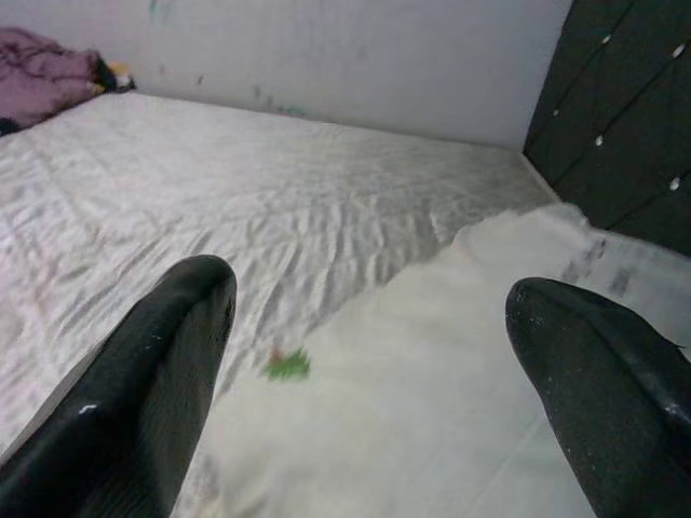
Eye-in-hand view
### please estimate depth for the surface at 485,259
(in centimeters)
~45.8 cm.

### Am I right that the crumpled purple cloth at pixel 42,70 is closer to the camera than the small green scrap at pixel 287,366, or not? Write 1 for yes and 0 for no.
0

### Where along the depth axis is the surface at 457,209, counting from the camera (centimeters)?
~91.6 cm.

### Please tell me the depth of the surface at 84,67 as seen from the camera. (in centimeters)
~122.8 cm.

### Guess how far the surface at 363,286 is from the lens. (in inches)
~25.7 in.

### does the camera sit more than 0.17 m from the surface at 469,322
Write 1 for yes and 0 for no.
1

